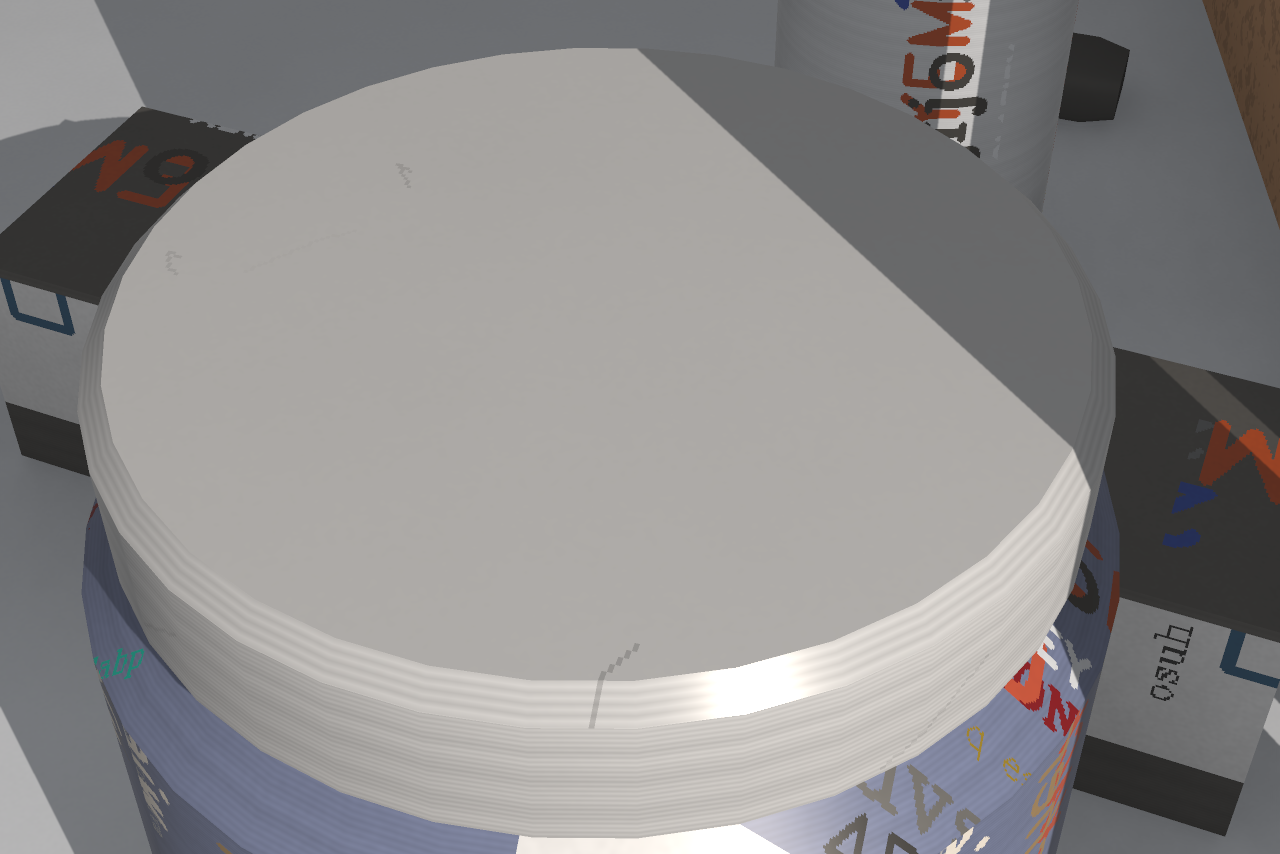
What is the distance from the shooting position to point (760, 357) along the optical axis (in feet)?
0.439

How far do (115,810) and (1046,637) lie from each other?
0.146 metres

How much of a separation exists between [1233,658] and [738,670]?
0.399 ft

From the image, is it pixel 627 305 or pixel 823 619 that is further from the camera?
pixel 627 305

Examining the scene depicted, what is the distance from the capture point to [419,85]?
0.525ft

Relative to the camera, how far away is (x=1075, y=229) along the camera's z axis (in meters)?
0.332

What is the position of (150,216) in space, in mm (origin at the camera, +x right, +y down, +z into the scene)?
(-70, -30, 271)

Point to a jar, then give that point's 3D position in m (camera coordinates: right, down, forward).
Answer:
(600, 478), at (-0.003, 0.003, 0.125)

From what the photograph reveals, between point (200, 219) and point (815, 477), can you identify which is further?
point (200, 219)

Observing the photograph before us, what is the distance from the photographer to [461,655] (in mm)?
113

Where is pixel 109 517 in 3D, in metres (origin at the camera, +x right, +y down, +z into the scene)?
(-0.036, 0.006, 0.126)

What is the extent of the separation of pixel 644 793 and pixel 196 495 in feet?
0.116

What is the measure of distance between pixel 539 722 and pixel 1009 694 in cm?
3.8

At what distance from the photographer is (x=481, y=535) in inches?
4.76

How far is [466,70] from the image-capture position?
0.162m

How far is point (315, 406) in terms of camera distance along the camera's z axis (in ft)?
0.427

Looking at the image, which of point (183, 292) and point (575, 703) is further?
point (183, 292)

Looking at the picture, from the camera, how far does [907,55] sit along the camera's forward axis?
0.271 m
